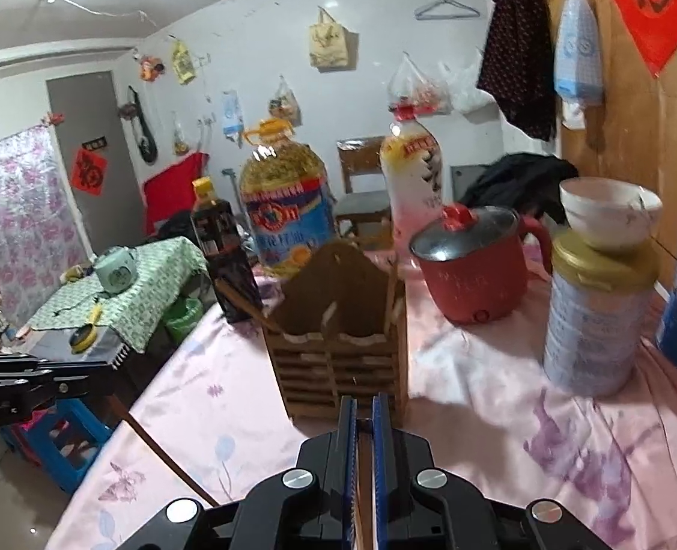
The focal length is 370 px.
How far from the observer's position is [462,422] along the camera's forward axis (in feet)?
1.22

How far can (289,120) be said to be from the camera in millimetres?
2524

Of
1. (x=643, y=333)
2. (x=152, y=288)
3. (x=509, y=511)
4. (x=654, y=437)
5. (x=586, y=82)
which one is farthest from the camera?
(x=152, y=288)

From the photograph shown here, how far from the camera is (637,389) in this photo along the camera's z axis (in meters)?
0.32

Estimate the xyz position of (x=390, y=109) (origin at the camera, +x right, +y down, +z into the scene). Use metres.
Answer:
(0.341, -1.152, 2.369)

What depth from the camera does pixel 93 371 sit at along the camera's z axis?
0.579 ft

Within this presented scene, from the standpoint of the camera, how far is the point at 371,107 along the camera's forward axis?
7.881 feet

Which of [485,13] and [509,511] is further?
[485,13]

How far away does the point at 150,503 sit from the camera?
33.4cm

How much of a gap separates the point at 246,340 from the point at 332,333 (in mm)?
292

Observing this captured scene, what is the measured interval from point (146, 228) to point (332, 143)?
1649 mm

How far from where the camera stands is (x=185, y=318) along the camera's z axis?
1.87m

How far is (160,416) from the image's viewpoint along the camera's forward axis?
466 millimetres

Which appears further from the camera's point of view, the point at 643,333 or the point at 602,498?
the point at 643,333

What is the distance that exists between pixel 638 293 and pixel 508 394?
196 mm

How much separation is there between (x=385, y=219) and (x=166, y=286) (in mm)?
1415

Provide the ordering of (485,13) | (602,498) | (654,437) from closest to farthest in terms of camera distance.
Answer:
(602,498)
(654,437)
(485,13)

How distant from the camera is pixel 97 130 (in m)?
2.44

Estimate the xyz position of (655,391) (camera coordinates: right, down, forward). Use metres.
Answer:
(0.371, 0.127, 0.299)

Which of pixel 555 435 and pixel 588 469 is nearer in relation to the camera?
pixel 588 469

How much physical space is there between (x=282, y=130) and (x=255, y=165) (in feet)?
0.26

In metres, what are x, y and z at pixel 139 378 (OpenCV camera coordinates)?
(-1.130, 0.551, 1.805)

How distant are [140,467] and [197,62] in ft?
9.80
